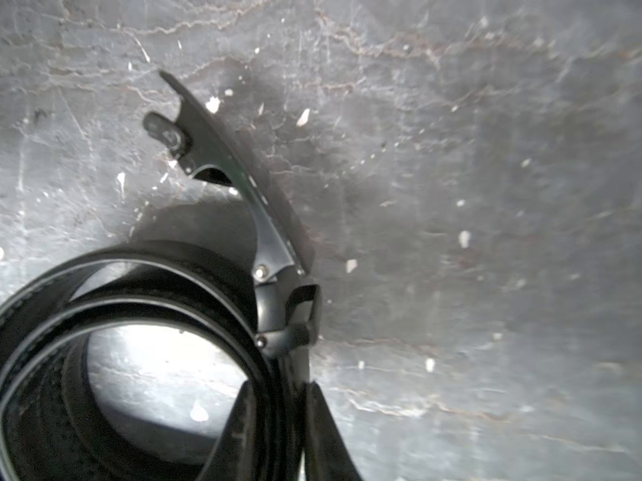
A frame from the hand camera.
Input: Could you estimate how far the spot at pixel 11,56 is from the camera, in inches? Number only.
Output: 3.5
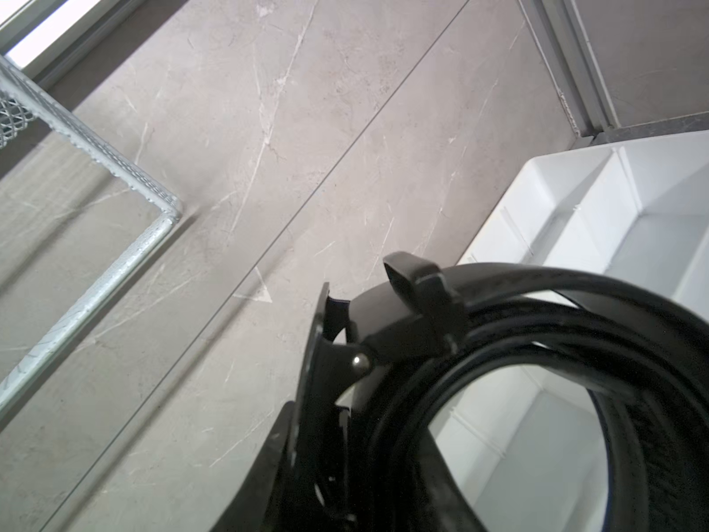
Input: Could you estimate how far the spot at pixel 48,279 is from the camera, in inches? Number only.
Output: 8.3
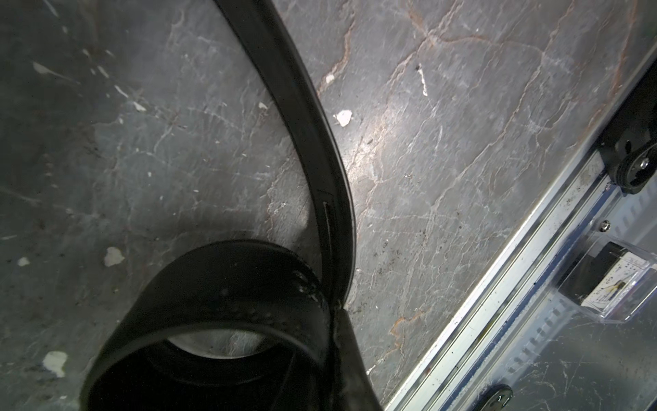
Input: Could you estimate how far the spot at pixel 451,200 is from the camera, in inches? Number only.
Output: 5.4
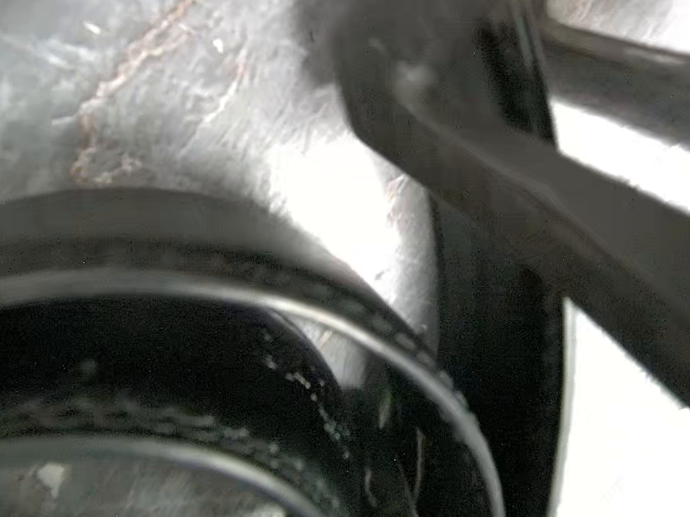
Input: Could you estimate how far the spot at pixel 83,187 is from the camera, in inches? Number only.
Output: 2.7
